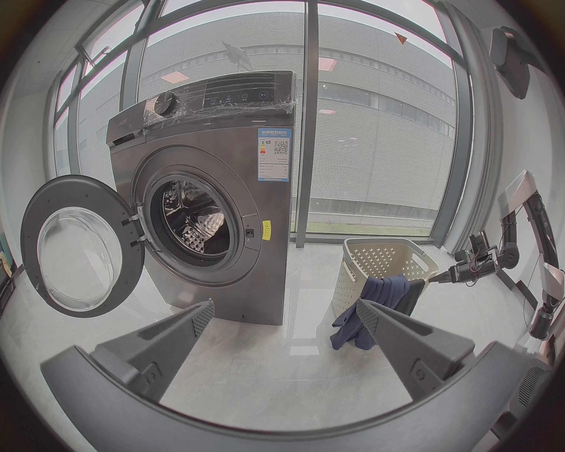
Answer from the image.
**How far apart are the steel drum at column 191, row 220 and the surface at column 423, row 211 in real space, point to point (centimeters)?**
Best guess: 192.4 cm.

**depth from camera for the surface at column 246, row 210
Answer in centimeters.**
36.5 cm from the camera.

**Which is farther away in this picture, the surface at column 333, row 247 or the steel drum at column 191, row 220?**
I'd go with the surface at column 333, row 247.

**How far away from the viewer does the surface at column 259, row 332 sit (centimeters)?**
Approximately 56.5 cm.

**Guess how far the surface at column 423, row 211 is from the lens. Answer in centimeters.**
Approximately 117.0 cm.

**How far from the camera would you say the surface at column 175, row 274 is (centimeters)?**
48.7 cm from the camera.

